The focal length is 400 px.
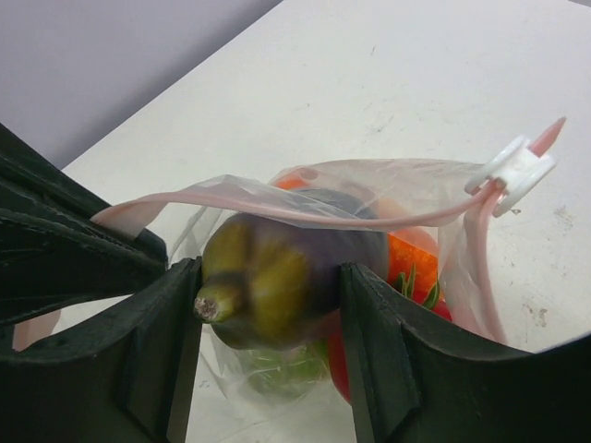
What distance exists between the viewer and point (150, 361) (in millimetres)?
85

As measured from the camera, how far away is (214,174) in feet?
1.525

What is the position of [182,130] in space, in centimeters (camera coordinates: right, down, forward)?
(-14.6, -11.7, 51.2)

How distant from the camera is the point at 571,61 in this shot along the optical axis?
441mm

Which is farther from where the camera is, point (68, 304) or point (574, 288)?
point (574, 288)

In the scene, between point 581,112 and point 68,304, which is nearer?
point 68,304

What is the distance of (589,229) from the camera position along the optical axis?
0.348 metres

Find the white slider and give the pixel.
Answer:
[520,170]

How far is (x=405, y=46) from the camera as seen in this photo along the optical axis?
50.4cm

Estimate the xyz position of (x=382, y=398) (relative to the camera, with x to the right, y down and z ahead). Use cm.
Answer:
(2.0, 4.0, 9.1)

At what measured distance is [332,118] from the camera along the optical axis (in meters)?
0.469

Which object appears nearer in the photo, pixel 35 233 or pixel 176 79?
pixel 35 233

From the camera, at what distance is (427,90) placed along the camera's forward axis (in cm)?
46.1

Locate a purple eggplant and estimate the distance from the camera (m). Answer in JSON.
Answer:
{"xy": [289, 271], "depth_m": 0.125}

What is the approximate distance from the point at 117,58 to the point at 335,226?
492mm

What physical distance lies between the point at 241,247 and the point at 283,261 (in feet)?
0.046

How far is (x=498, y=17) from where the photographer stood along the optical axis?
49.6 centimetres

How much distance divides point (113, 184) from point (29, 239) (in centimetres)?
42.2

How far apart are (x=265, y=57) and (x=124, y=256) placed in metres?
0.489
